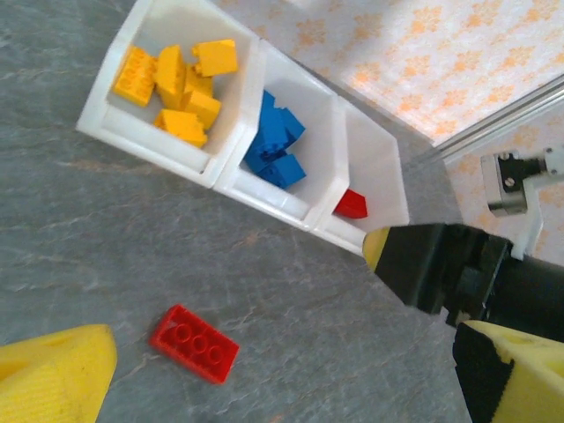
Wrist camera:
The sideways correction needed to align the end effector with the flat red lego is 6.8 centimetres left.
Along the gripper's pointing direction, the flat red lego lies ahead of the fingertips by 12.7 centimetres.
